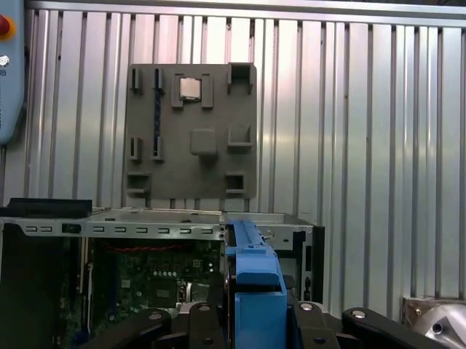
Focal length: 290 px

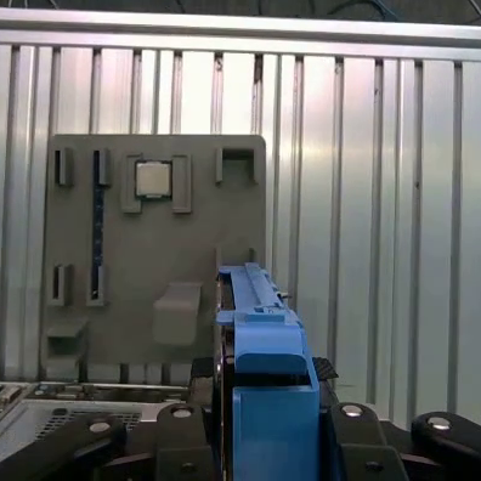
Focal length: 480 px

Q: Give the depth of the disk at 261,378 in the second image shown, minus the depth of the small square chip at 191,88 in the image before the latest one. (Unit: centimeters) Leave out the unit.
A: -33.5
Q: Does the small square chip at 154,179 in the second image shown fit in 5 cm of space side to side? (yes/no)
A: yes
